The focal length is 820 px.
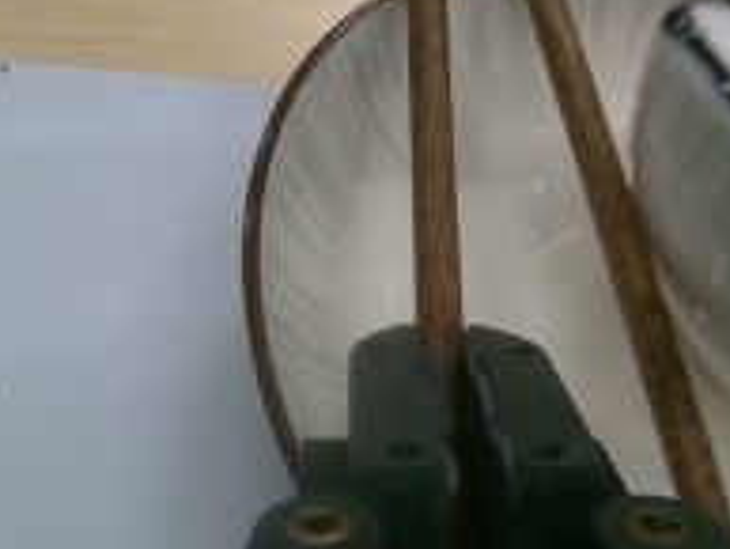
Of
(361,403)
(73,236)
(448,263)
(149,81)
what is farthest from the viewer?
(149,81)

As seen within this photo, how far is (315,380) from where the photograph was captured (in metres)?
0.115

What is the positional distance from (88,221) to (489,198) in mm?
78

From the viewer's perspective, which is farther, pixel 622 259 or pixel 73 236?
pixel 73 236

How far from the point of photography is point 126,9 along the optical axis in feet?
0.722

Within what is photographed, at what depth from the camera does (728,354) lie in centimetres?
12.4

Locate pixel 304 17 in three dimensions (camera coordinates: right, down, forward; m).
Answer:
(-0.017, -0.070, 0.233)

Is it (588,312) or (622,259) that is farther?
(588,312)

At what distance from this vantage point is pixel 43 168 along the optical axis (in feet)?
0.519

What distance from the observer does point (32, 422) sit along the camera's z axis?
0.131 metres

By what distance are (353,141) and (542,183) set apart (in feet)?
0.145

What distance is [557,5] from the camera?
0.512ft

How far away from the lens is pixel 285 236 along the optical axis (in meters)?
0.131

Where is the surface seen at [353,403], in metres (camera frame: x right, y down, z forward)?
(-0.001, 0.014, 0.087)

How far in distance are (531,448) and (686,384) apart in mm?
51

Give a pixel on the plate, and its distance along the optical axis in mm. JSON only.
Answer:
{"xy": [319, 251], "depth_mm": 139}

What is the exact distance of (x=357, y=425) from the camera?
0.082m
